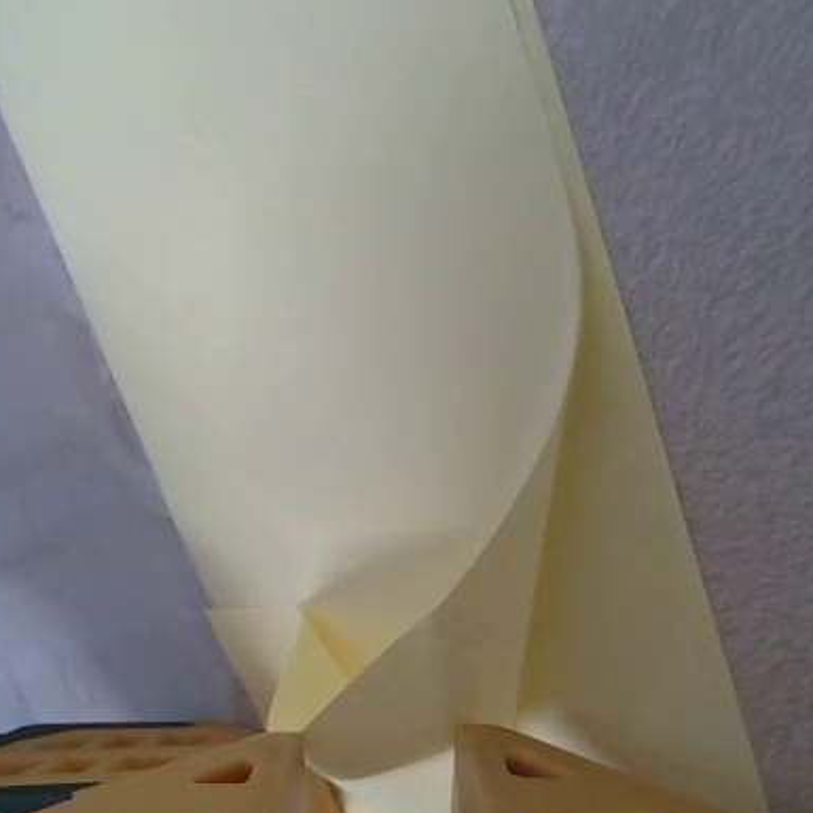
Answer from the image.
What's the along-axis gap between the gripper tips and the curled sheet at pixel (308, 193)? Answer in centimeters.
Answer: 3.0
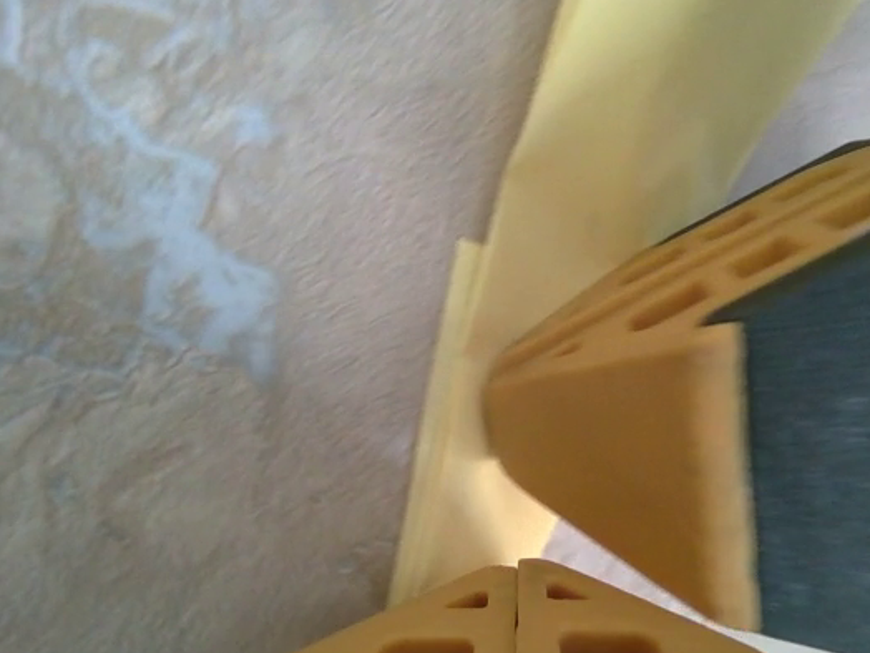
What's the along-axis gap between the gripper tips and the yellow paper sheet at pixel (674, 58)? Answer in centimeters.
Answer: 4.9
